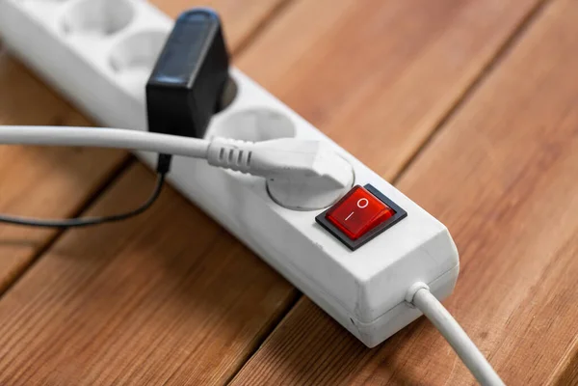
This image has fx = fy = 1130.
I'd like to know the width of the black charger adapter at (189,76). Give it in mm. 32 mm
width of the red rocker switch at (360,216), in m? 0.02 m
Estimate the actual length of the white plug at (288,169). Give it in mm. 61 mm
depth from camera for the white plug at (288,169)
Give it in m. 0.46 m
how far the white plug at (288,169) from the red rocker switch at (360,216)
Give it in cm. 4 cm
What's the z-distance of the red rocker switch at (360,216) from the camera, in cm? 46 cm
